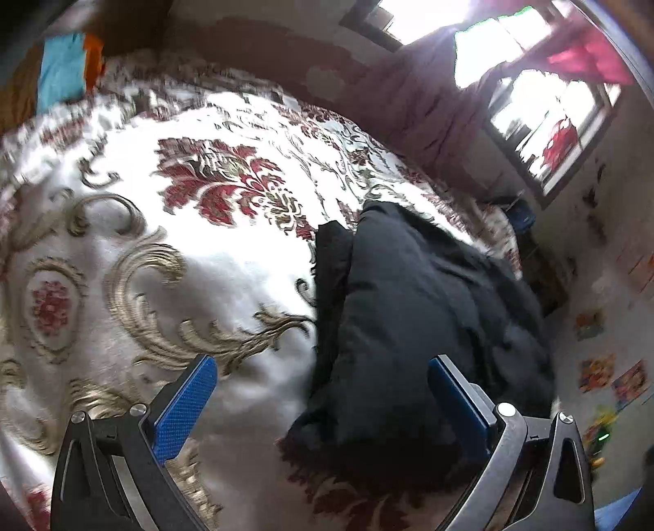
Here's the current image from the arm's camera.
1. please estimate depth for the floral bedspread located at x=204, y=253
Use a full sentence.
The photo places the floral bedspread located at x=204, y=253 at a depth of 15 cm.
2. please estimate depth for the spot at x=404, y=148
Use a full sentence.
The photo places the spot at x=404, y=148 at a depth of 107 cm.
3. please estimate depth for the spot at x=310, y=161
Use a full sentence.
The photo places the spot at x=310, y=161 at a depth of 39 cm.
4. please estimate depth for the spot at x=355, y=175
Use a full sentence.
The photo places the spot at x=355, y=175 at a depth of 58 cm.
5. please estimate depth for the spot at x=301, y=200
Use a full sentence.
The photo places the spot at x=301, y=200 at a depth of 28 cm.
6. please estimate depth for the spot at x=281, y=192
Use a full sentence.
The photo places the spot at x=281, y=192 at a depth of 25 cm.
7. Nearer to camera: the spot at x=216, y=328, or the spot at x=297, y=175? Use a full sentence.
The nearer to the camera, of the spot at x=216, y=328 and the spot at x=297, y=175, is the spot at x=216, y=328.
